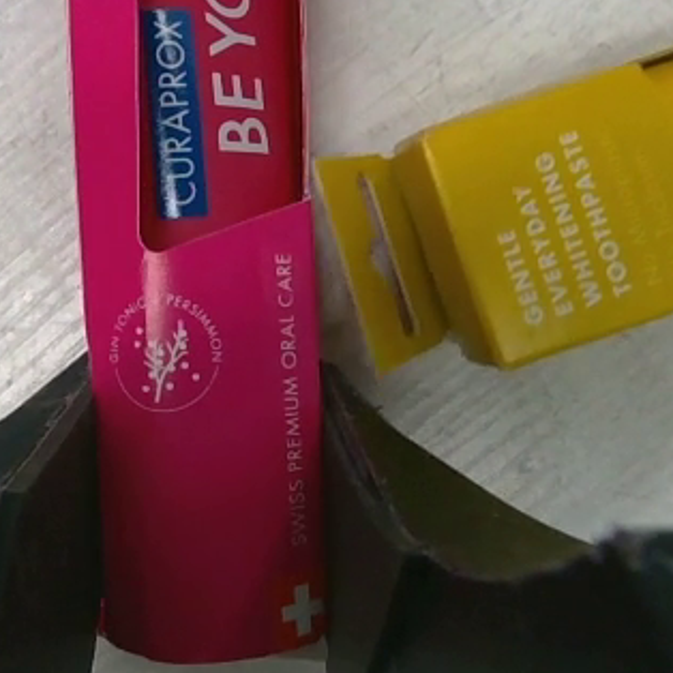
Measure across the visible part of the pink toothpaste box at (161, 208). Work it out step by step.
True size ≈ 3.3 cm
Edges: (80, 211), (311, 205)
Size in the image = sqrt((311 - 80)^2 + (211 - 205)^2) = 231 px
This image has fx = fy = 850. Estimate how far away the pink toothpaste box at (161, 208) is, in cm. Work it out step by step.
Depth = focal length * true size / size in the image = 850 * 3.3 / 231 = 12.1 cm
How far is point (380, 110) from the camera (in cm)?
15.8
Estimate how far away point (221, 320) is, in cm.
12.0
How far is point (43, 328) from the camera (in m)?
0.16
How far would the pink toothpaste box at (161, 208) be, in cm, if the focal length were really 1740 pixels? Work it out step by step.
Depth = focal length * true size / size in the image = 1740 * 3.3 / 231 = 24.9 cm
